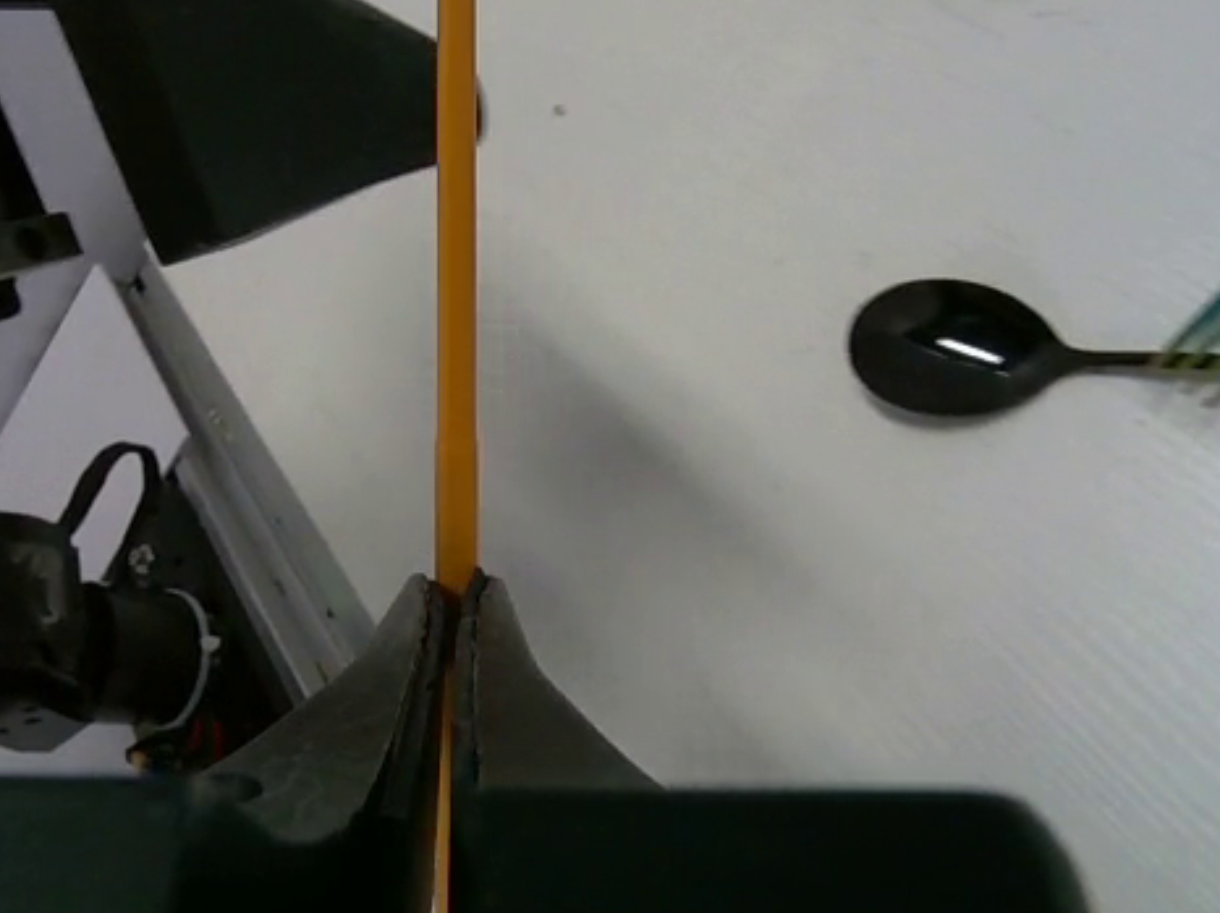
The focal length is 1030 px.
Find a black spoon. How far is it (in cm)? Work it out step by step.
Position in the image: (941, 346)
Endpoints: (1014, 299), (1014, 406)
Size in the image = 406 − 299 = 107 px
Real size ≈ 2.9 cm
Distance = focal length × real size / size in the image = 1030 × 2.9 / 107 = 27.9 cm
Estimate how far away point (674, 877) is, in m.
0.03
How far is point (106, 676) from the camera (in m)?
0.42
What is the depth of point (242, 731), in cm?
46.1
